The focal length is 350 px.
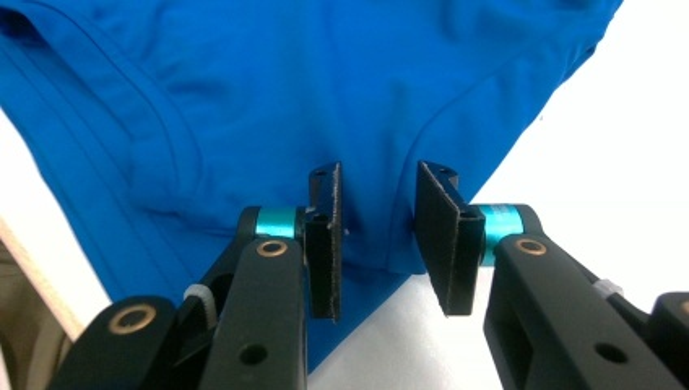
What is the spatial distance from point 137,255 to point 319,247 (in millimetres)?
81

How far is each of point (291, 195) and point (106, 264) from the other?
0.07 metres

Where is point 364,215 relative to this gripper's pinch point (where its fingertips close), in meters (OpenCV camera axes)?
(-0.001, 0.002, 0.026)

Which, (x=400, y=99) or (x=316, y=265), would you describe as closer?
(x=316, y=265)

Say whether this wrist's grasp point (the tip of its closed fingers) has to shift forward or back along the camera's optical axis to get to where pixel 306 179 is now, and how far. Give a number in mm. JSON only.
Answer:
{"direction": "forward", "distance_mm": 37}

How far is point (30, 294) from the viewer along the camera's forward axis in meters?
0.23

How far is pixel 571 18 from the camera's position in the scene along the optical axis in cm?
18.5

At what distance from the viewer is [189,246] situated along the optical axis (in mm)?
130

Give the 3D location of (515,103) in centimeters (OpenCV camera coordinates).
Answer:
(8.2, -4.3, 16.7)

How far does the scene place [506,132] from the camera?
0.534 feet

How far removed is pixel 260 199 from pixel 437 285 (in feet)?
0.26

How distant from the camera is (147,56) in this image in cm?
17.2

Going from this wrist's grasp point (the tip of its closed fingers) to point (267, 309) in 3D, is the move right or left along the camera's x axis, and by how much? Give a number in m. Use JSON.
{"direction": "left", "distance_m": 0.021}

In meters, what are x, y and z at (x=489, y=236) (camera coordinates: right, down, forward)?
(0.032, 0.009, 0.078)

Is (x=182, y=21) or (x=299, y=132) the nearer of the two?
(x=299, y=132)

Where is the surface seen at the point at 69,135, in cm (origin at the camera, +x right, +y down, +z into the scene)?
(-11.9, -2.6, 15.2)

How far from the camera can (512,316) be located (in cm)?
6.9

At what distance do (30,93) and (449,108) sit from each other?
194mm

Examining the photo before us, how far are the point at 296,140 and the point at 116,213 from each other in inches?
3.00

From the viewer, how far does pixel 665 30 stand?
0.18 meters

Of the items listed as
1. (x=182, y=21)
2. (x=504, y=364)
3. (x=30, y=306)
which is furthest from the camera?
(x=30, y=306)

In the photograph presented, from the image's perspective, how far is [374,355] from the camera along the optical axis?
0.440 feet

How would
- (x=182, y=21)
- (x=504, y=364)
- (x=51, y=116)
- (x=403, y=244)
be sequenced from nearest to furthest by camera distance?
(x=504, y=364) → (x=403, y=244) → (x=51, y=116) → (x=182, y=21)

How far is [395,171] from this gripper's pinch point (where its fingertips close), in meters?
0.04

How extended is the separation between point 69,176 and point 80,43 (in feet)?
0.23

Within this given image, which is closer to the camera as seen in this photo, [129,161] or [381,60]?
[129,161]

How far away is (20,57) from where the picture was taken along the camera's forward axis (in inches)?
6.62
